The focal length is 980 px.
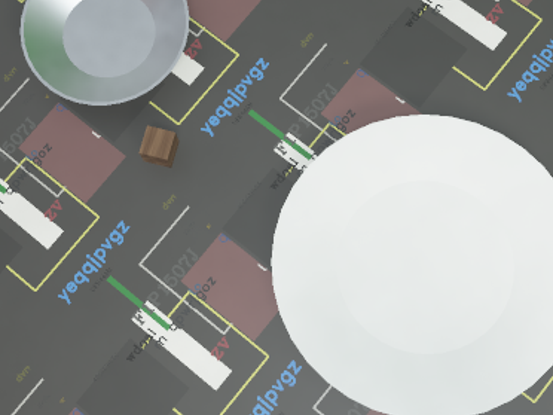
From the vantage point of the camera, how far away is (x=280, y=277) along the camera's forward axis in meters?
0.81

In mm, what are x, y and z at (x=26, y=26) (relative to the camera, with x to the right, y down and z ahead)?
(-222, -161, 868)

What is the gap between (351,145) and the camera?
2.741ft

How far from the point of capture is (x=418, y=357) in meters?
0.80

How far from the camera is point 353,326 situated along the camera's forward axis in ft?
2.66

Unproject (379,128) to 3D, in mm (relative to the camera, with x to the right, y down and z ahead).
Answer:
(88, -67, 837)

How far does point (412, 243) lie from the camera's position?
826 mm

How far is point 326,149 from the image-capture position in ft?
2.73

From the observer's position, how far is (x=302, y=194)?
827 mm

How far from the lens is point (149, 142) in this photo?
2.738ft

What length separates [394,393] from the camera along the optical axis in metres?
0.79

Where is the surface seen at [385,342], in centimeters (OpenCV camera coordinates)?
(9.0, 11.1, 80.8)
